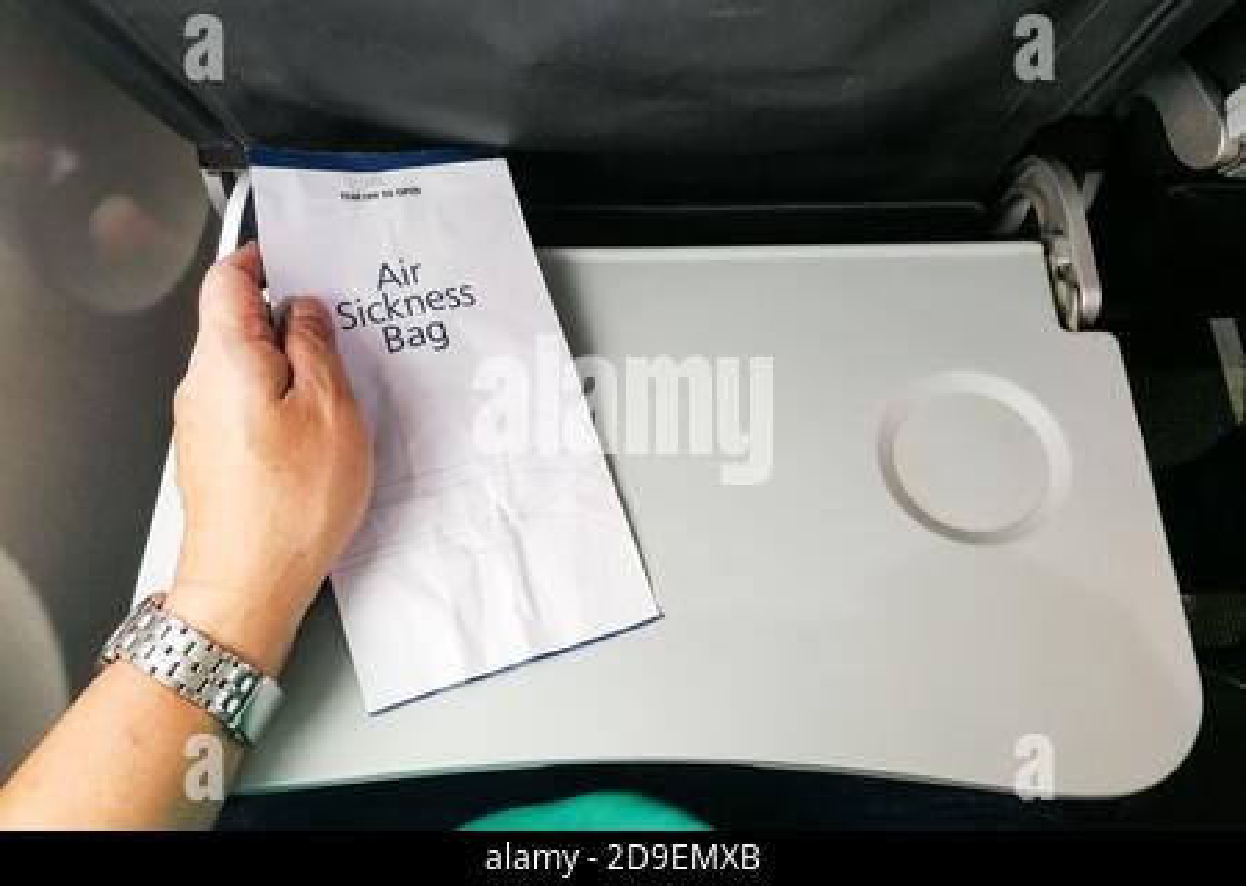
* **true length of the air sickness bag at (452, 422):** 217 millimeters
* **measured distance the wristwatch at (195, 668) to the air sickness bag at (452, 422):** 139 millimeters
